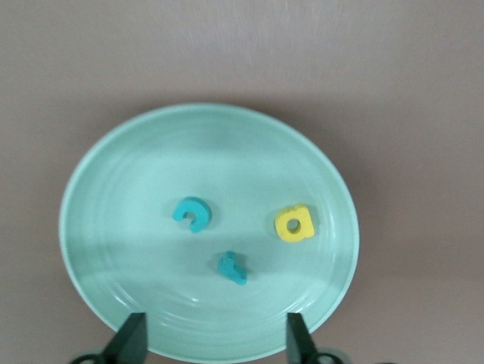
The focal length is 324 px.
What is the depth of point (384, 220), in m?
0.23
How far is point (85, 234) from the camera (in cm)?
22.0
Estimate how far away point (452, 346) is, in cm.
27.7
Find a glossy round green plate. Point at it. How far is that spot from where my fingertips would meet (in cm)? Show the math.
Where the fingertips would meet: at (216, 326), depth ≈ 16.4 cm
Glossy round green plate: at (118, 167), depth ≈ 20.8 cm
Ahead = object depth - fingertip depth = 20.8 - 16.4 = 4.4 cm
Right of the fingertips ≈ -6.6 cm
Down from the fingertips ≈ -8.6 cm
Distance = √(ahead² + right² + down²) = √(4.4² + (-6.6)² + (-8.6)²) = 11.7 cm
